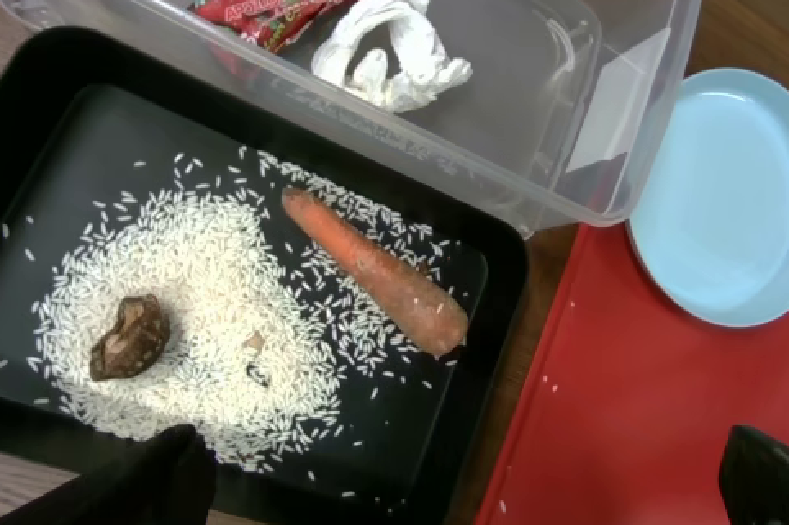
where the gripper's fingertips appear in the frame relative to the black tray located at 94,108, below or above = Below
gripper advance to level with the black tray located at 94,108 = 8.5 inches
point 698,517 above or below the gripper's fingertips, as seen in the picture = Below
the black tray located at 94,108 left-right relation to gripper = Left
